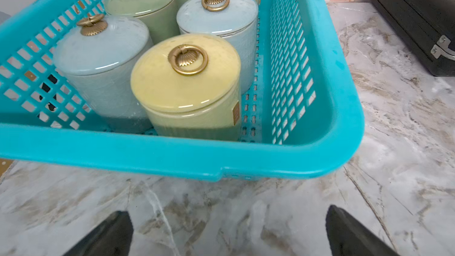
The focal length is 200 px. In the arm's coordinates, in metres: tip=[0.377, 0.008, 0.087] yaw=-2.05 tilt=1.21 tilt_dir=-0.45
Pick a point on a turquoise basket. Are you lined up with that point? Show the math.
Turquoise basket: at (15, 112)
Going straight down, the gripper lands at: (236, 250)
Offset right in the picture ≈ -0.174 m
Offset up in the picture ≈ 0.080 m
Picture right, in the arm's axes = (cos(yaw), sin(yaw)) = (cos(-2.05), sin(-2.05)) = (-0.461, -0.887)
Picture up, in the arm's axes = (-sin(yaw), cos(yaw)) = (0.887, -0.461)
Move = offset right × picture right + offset up × picture up = -0.174 × (-0.461, -0.887) + 0.080 × (0.887, -0.461) = (0.151, 0.117) m
Target = tip + move = (0.377, 0.008) + (0.151, 0.117) = (0.528, 0.125) m
Distance to move = √(0.151² + 0.117²) = 0.191 m
Lined up (within 0.02 m)? 0.191 ≥ 0.02, so no
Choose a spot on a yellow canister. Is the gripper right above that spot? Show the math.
Yellow canister: at (185, 75)
Going straight down, the gripper lands at: (236, 250)
Offset right in the picture ≈ -0.028 m
Offset up in the picture ≈ 0.076 m
Picture right, in the arm's axes = (cos(yaw), sin(yaw)) = (cos(-2.05), sin(-2.05)) = (-0.461, -0.887)
Picture up, in the arm's axes = (-sin(yaw), cos(yaw)) = (0.887, -0.461)
Move = offset right × picture right + offset up × picture up = -0.028 × (-0.461, -0.887) + 0.076 × (0.887, -0.461) = (0.080, -0.010) m
Target = tip + move = (0.377, 0.008) + (0.080, -0.010) = (0.457, -0.002) m
Distance to move = √(0.080² + (-0.010)²) = 0.081 m
Lined up (within 0.02 m)? 0.081 ≥ 0.02, so no
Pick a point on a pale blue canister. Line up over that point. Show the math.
Pale blue canister: at (98, 52)
Going straight down, the gripper lands at: (236, 250)
Offset right in the picture ≈ -0.103 m
Offset up in the picture ≈ 0.109 m
Picture right, in the arm's axes = (cos(yaw), sin(yaw)) = (cos(-2.05), sin(-2.05)) = (-0.461, -0.887)
Picture up, in the arm's axes = (-sin(yaw), cos(yaw)) = (0.887, -0.461)
Move = offset right × picture right + offset up × picture up = -0.103 × (-0.461, -0.887) + 0.109 × (0.887, -0.461) = (0.144, 0.041) m
Target = tip + move = (0.377, 0.008) + (0.144, 0.041) = (0.521, 0.049) m
Distance to move = √(0.144² + 0.041²) = 0.150 m
Lined up before moving (within 0.02 m)? 0.150 ≥ 0.02, so no
